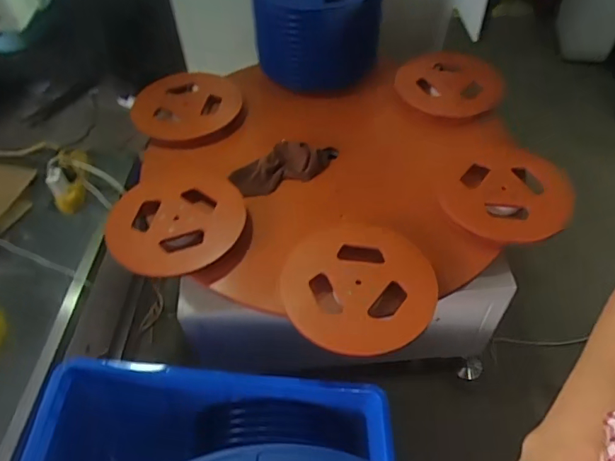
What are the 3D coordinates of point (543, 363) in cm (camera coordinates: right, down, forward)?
(60.3, 34.0, 127.0)

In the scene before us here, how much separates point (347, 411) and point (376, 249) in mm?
302

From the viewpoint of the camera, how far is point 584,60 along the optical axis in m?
1.86

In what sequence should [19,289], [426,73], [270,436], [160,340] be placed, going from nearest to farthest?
[270,436], [19,289], [426,73], [160,340]

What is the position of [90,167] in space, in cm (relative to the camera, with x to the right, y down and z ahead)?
(-48.6, -14.0, 111.0)

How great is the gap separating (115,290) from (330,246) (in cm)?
68.7

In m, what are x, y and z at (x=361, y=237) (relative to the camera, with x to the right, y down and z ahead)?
(0.105, 0.013, 0.954)

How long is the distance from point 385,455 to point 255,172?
0.62 metres

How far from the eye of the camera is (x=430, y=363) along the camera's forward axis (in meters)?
1.25

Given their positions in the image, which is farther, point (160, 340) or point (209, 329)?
point (160, 340)

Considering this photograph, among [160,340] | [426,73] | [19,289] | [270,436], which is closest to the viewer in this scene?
[270,436]

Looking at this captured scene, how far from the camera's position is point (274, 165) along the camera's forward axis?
1.11m

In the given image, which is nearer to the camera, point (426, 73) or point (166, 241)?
point (166, 241)

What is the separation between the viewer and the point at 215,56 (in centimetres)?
149.3

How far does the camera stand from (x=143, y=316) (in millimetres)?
1368

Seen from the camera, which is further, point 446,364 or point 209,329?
point 446,364

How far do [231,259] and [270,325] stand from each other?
0.17 metres

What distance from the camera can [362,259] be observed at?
35.93 inches

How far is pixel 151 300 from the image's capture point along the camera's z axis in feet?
4.48

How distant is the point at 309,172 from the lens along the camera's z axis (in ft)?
3.60

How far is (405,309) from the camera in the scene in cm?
84.8

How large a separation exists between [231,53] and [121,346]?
2.915 feet

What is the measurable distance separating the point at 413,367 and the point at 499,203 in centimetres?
49.9
